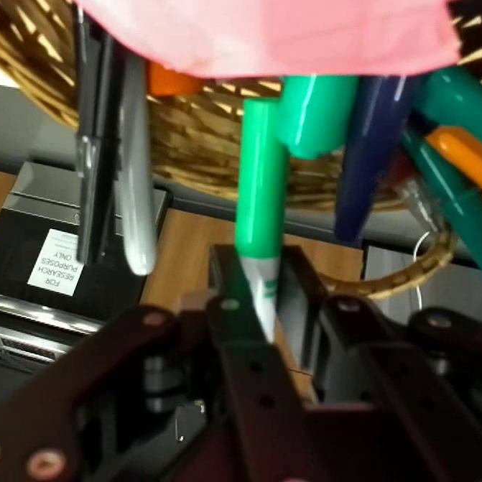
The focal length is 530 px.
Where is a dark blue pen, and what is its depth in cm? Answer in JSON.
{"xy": [363, 145], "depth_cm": 12.4}
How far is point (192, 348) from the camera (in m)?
0.118
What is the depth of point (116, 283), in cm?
227.0
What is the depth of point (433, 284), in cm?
232.7
